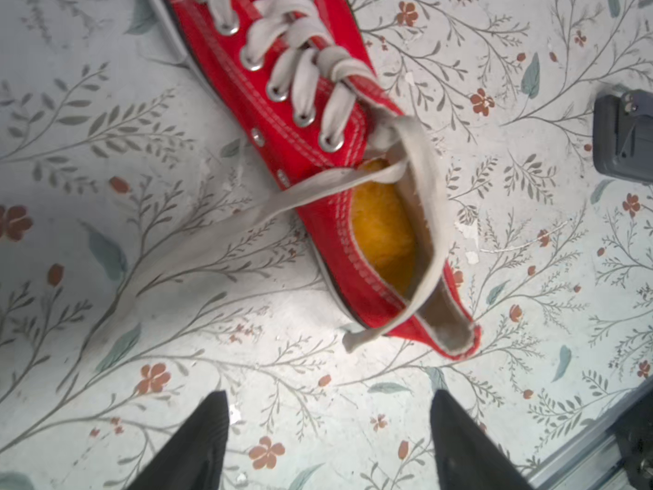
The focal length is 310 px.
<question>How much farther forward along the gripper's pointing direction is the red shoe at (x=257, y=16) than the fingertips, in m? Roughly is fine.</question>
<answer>Roughly 0.09 m.</answer>
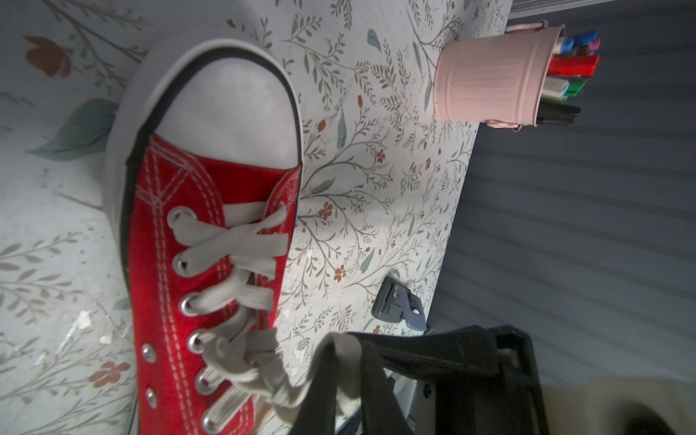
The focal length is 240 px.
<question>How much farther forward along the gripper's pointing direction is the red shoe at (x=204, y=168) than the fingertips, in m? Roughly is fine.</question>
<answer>Roughly 0.03 m.</answer>
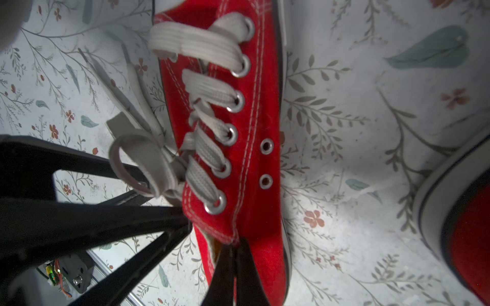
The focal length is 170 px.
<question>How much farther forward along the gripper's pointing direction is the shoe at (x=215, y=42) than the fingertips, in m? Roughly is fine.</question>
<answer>Roughly 0.03 m.</answer>
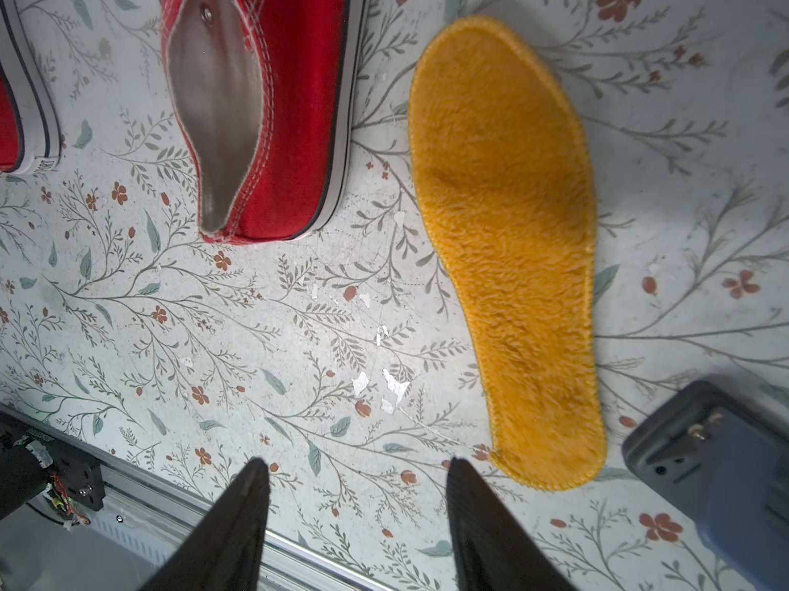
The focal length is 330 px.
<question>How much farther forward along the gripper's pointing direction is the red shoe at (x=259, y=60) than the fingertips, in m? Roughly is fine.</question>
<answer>Roughly 0.10 m.</answer>
